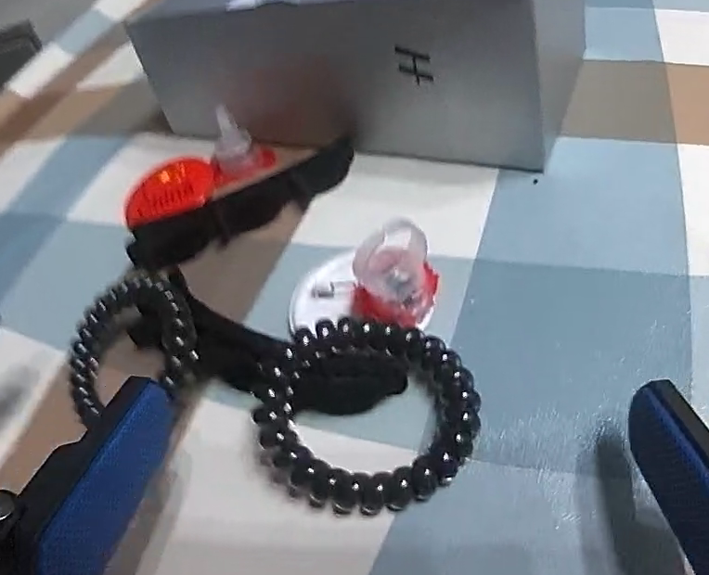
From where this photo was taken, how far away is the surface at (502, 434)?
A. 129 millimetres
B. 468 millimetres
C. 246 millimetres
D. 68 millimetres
A.
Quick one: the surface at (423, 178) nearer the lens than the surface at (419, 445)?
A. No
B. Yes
A.
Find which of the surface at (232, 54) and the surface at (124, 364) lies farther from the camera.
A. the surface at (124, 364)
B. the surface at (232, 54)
B.
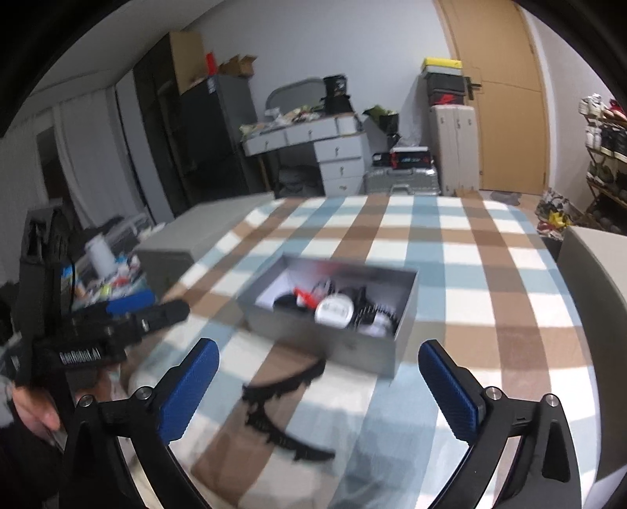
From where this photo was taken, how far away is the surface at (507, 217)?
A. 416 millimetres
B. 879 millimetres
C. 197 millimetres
A.
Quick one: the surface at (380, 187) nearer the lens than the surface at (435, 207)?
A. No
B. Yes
A.
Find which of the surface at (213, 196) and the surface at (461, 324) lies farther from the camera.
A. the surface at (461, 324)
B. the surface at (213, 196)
B.
